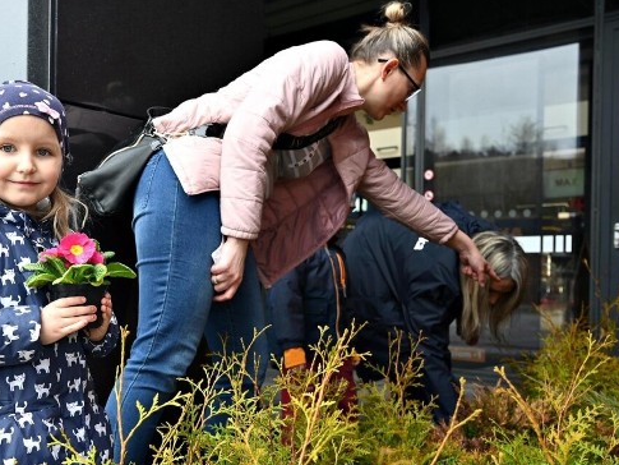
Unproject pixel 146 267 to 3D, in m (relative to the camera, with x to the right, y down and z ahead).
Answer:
(-0.44, 0.09, 2.17)

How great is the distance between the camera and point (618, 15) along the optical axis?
598 cm

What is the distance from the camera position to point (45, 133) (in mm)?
1970

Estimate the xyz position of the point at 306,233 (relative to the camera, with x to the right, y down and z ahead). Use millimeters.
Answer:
(-10, 3, 2585)

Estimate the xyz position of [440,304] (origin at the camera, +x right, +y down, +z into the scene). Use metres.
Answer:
(0.56, 0.31, 3.53)

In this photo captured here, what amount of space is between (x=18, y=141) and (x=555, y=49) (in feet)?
17.2

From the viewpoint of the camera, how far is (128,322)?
2894mm

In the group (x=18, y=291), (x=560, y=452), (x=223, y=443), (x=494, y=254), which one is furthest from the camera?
(x=494, y=254)

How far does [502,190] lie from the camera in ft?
22.0

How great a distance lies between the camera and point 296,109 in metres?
2.21

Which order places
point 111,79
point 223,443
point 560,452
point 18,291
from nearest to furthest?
point 560,452 → point 223,443 → point 18,291 → point 111,79

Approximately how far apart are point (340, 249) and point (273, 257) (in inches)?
65.7

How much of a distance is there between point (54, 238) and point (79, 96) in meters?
0.90

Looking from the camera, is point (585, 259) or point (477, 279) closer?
point (477, 279)

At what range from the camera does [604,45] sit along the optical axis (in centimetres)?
603

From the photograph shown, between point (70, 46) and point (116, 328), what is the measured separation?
45.0 inches

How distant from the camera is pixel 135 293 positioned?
117 inches

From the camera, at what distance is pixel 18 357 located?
178cm

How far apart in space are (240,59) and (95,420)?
1.89 m

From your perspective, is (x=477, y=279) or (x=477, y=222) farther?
(x=477, y=222)

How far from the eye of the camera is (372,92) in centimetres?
249

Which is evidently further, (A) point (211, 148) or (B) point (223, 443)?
(A) point (211, 148)

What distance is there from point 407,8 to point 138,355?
1.38m
